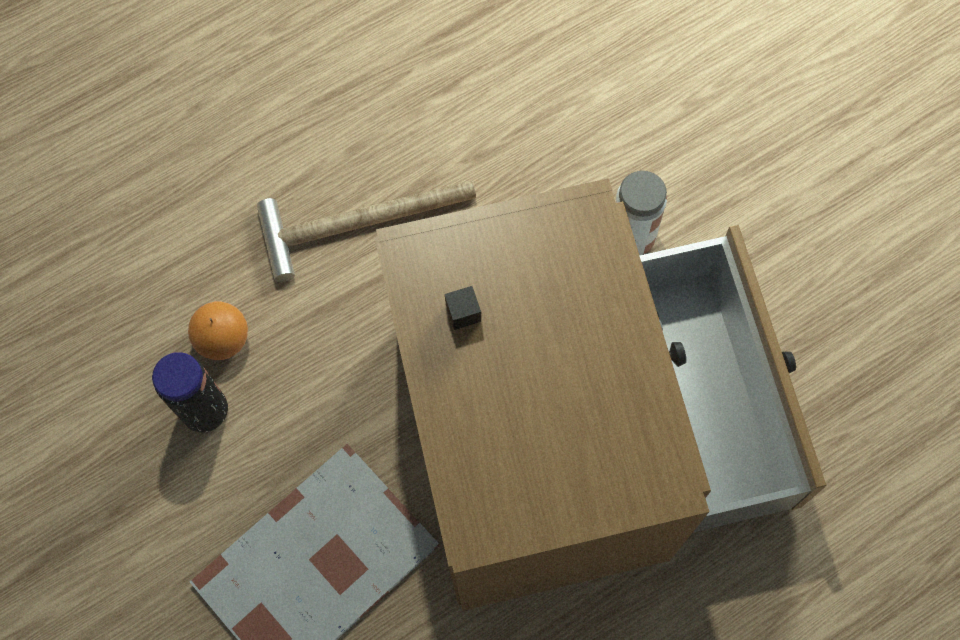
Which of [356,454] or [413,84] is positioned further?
[413,84]

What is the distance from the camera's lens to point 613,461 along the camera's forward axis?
1.222m

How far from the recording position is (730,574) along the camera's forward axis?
148.0cm

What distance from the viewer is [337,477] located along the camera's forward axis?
1518mm

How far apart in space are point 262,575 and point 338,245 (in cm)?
43.9

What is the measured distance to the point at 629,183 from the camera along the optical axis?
1.507m

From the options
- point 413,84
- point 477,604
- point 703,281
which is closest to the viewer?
point 477,604

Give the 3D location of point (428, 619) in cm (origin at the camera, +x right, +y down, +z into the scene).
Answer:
(-6.1, 35.5, 146.7)

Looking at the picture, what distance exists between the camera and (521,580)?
1.344 meters

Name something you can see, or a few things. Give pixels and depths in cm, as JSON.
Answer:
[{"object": "hammer", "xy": [346, 221], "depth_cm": 161.9}]

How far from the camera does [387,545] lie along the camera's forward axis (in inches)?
58.60

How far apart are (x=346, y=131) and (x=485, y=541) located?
0.709 metres

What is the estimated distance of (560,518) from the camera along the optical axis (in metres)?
1.204

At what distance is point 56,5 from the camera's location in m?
1.769

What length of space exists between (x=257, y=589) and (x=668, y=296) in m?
0.626

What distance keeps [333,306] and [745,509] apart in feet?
1.899

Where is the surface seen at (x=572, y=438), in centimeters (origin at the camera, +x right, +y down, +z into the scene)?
(9.2, 11.8, 123.1)

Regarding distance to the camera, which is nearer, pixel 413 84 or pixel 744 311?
pixel 744 311
